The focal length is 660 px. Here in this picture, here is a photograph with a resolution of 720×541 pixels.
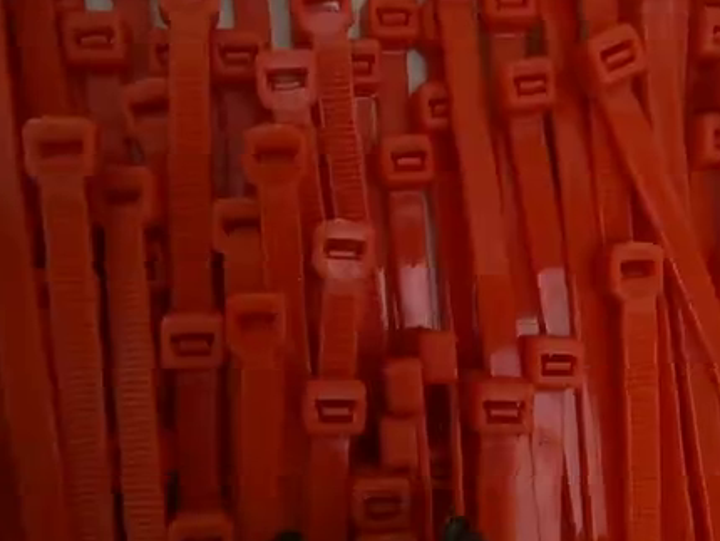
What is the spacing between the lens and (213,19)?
10.4 centimetres

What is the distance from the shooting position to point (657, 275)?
10.5 centimetres

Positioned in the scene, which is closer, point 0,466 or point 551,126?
point 0,466

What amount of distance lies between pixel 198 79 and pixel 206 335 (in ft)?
0.126

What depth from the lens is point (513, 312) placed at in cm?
10.3

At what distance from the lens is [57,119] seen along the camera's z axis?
9.0 centimetres

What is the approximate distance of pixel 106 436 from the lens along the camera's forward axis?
9.2 cm

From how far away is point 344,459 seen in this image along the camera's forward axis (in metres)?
0.096

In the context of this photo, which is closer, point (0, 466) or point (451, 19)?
point (0, 466)

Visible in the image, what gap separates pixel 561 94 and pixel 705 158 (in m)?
0.027

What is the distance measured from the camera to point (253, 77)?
0.345 feet

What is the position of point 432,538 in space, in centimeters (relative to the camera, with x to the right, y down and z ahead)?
(1.1, 4.2, 9.8)

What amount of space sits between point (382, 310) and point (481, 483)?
0.103ft

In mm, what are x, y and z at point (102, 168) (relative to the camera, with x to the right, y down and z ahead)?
(-37, -14, 95)

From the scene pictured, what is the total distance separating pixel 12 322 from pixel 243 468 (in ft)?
0.123

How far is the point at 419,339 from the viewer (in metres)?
0.102

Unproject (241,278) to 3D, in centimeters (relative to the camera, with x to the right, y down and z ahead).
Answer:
(-1.7, 0.1, 9.7)

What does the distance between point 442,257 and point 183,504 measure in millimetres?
56

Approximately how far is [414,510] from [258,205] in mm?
52

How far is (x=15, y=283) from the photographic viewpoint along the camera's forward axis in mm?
90
